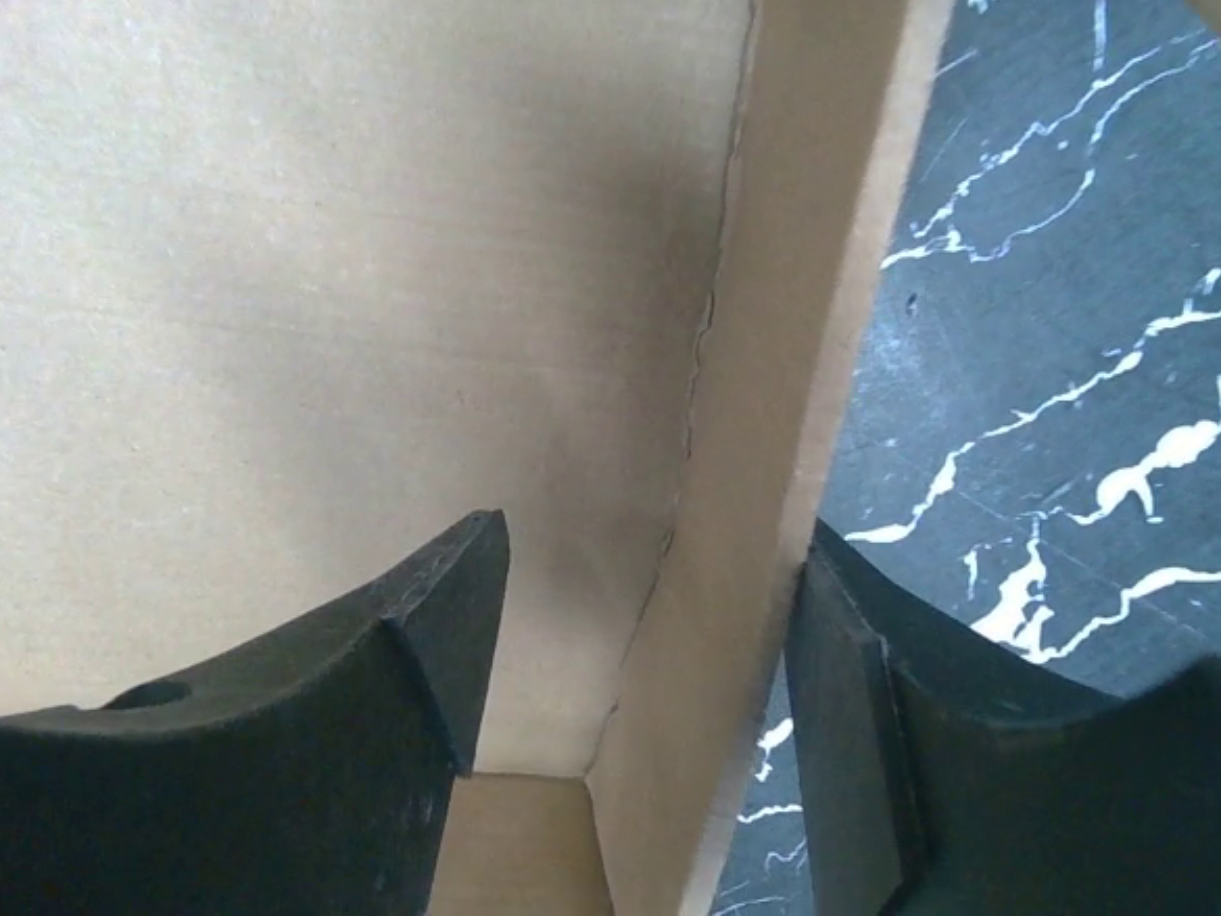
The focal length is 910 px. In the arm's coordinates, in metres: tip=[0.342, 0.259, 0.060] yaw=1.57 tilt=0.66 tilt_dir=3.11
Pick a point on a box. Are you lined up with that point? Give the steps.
Box: at (347, 222)
Spot straight below the gripper: (638, 480)
Error right in the image ≈ -0.050 m
Error up in the image ≈ 0.050 m
Image right, in the arm's axes = (cos(yaw), sin(yaw)) = (cos(1.57), sin(1.57)) = (0.001, 1.000)
Image up, in the arm's axes = (-sin(yaw), cos(yaw)) = (-1.000, 0.001)
Move = error right · image right + error up · image up = -0.050 · (0.001, 1.000) + 0.050 · (-1.000, 0.001) = (-0.050, -0.050) m
New position = tip + move = (0.342, 0.259) + (-0.050, -0.050) = (0.292, 0.209) m
Distance to move = √((-0.050)² + (-0.050)²) = 0.071 m
Lined up (within 0.02 m)? 0.071 ≥ 0.02, so no
